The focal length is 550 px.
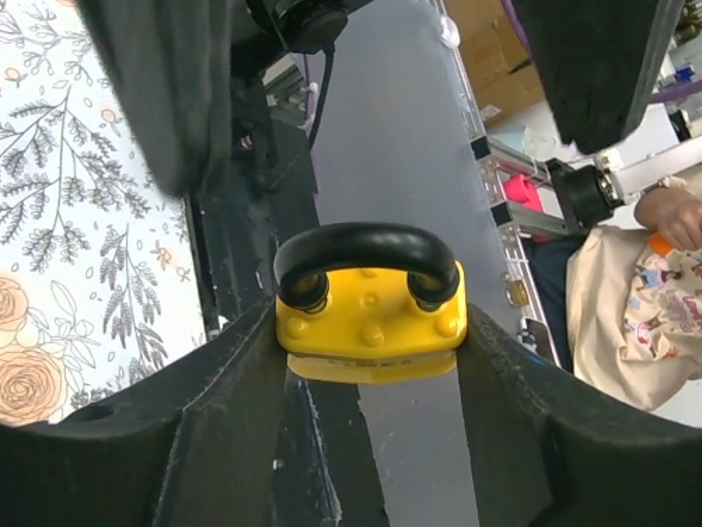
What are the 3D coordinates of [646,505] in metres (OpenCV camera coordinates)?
(0.026, 0.021, 0.047)

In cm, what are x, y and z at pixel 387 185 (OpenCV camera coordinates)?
(3.9, -8.3, 58.5)

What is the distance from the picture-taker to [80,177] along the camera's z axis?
12.66 inches

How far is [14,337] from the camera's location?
27.0 cm

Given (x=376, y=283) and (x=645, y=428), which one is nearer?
(x=645, y=428)

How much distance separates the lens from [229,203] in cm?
40.2

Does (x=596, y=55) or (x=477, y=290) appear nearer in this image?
(x=596, y=55)

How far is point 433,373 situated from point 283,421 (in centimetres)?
26.7

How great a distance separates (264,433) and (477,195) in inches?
27.26

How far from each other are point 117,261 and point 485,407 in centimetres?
27.5

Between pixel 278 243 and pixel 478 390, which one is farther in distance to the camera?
pixel 278 243

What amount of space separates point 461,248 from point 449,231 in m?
0.03

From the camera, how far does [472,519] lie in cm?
50.4

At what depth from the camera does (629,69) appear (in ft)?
0.28

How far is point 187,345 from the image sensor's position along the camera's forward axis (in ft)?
1.11

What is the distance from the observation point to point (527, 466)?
7.2 cm

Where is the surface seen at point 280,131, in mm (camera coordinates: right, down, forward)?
(-60, -114, 473)

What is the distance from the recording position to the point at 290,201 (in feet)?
1.49

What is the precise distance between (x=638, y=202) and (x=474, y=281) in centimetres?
47.4

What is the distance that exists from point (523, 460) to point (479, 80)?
2.14 metres

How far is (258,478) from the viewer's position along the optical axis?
0.362 ft

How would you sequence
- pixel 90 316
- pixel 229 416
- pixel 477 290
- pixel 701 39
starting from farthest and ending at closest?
pixel 701 39, pixel 477 290, pixel 90 316, pixel 229 416

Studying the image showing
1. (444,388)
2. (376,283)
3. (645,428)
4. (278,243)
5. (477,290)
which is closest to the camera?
(645,428)
